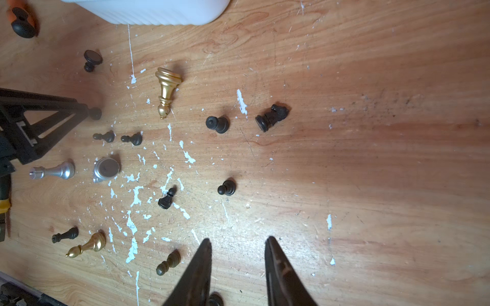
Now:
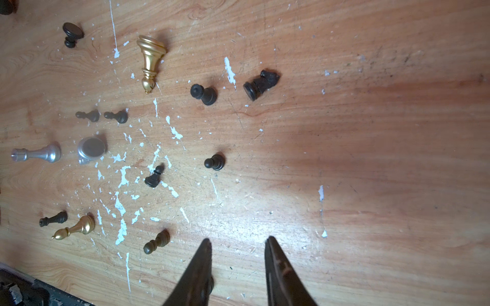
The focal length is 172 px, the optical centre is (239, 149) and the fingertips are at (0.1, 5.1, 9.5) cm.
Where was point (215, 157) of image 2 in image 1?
[227, 183]
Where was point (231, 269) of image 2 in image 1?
[241, 292]
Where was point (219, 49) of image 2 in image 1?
[231, 82]
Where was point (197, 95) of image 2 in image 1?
[212, 126]
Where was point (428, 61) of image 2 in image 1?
[427, 105]
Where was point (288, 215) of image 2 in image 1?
[297, 242]
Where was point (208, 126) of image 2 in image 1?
[220, 153]
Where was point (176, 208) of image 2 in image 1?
[188, 229]
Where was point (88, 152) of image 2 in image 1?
[104, 173]
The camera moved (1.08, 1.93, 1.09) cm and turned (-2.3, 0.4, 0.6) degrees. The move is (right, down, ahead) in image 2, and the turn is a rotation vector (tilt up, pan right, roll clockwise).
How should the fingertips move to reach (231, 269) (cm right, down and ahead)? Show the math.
Same point in image 1: (241, 292)
Lens distortion: small, but non-square pixels can throw off triangulation
Estimated depth ≈ 18.2 cm
Right of the camera ≈ -0.8 cm
Down from the camera ≈ 11.9 cm
Offset = (right, down, depth) − fingertips = (-0.8, 11.9, 18.2) − (0.1, 5.1, 9.5) = (-0.9, 6.8, 8.7) cm
Between the fingers? no
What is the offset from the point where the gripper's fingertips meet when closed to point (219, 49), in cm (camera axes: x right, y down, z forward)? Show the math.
Same point in image 1: (231, 82)
Lens distortion: small, but non-square pixels can throw off triangulation
Estimated depth ≈ 18.2 cm
Right of the camera ≈ -2.2 cm
Down from the camera ≈ -9.8 cm
Offset = (right, down, depth) − fingertips = (-2.2, -9.8, 18.2) − (0.1, 5.1, 9.5) = (-2.3, -14.9, 8.7) cm
Between the fingers? no
